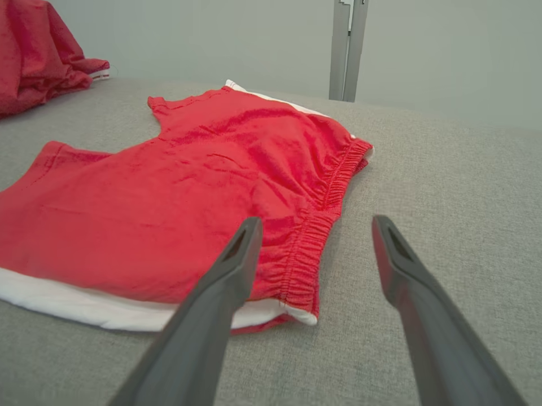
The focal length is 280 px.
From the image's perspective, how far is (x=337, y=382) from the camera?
0.14m

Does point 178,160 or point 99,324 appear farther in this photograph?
point 178,160

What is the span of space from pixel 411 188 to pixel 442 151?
86mm

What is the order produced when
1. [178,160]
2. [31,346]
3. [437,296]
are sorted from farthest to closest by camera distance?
[178,160] > [31,346] > [437,296]

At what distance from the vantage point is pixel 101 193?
238mm

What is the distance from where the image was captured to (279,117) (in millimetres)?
290

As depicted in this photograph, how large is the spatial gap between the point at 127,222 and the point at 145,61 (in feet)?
2.32

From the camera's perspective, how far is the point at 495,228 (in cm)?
19.9

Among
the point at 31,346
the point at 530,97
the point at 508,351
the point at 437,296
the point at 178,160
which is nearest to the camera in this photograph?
the point at 437,296

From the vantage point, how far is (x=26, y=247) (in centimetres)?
20.9

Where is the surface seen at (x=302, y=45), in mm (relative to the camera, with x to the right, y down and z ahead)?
(70, -352, 613)

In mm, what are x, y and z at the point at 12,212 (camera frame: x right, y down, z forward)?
(-198, 8, 231)

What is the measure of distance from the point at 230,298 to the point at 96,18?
36.02 inches

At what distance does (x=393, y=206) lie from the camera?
22.0cm

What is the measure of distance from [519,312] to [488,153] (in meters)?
0.20

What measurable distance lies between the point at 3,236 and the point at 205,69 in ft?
2.05

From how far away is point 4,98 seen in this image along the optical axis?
349 millimetres

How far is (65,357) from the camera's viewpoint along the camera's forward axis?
0.17 m

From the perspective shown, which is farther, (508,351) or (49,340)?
(49,340)

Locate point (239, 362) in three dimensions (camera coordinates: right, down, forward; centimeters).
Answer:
(-1.7, 8.7, 15.5)

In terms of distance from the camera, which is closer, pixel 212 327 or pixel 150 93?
pixel 212 327

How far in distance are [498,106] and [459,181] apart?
49.3 cm

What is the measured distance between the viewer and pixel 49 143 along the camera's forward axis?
273 mm
